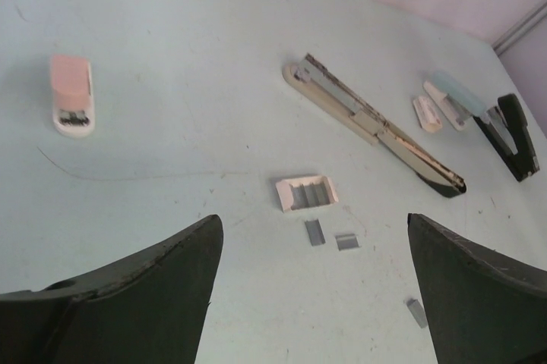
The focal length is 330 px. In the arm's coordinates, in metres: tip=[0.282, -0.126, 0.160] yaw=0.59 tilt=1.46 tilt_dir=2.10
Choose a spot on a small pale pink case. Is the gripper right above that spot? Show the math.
Small pale pink case: at (74, 110)
Going straight down, the gripper lands at: (230, 294)
Offset right in the image ≈ -0.143 m
Offset up in the image ≈ 0.113 m
Image right, in the arm's axes = (cos(yaw), sin(yaw)) = (cos(0.59), sin(0.59)) = (0.831, 0.556)
Image up, in the arm's axes = (-sin(yaw), cos(yaw)) = (-0.556, 0.831)
Move = offset right * image right + offset up * image up = -0.143 * (0.831, 0.556) + 0.113 * (-0.556, 0.831) = (-0.182, 0.014) m
Goal = tip + move = (0.282, -0.126) + (-0.182, 0.014) = (0.100, -0.112) m
Distance to move = sqrt((-0.182)^2 + 0.014^2) = 0.183 m
Lined up (within 0.02 m)? 0.183 >= 0.02, so no
